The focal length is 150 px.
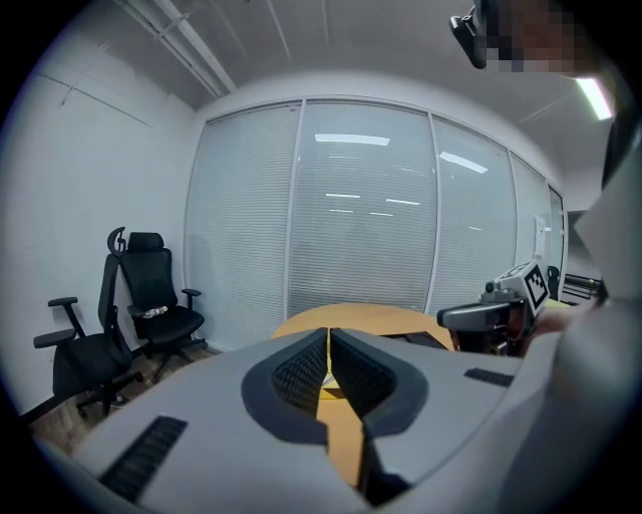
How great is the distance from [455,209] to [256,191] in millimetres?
1561

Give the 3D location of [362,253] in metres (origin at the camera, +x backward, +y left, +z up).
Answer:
(-1.036, -0.277, 0.019)

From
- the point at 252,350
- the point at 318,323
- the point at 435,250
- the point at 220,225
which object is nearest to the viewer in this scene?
the point at 252,350

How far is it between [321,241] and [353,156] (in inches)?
26.69

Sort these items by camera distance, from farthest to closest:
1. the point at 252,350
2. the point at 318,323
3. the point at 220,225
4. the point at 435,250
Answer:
the point at 220,225
the point at 435,250
the point at 318,323
the point at 252,350

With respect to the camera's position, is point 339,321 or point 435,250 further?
point 435,250

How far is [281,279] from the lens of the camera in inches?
43.27

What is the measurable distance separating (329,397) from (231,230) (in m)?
1.241

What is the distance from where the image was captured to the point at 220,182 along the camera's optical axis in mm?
1081

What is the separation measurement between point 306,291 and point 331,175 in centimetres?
86.9

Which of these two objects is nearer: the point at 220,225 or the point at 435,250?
the point at 435,250

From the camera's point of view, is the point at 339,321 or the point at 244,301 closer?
the point at 339,321

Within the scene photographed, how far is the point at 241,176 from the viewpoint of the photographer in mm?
1062

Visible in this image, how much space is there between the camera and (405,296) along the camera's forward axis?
1027 mm

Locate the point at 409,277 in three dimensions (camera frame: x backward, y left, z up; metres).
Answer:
(-1.014, -0.634, -0.157)

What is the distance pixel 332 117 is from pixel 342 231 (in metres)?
0.945

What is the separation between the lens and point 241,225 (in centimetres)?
109.5

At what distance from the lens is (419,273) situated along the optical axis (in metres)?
1.003

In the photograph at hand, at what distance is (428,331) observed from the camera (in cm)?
62.2

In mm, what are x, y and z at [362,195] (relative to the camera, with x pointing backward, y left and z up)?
(-1003, -278, 428)

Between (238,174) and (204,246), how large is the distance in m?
0.694

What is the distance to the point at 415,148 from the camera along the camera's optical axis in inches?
36.37

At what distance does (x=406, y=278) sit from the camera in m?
1.016
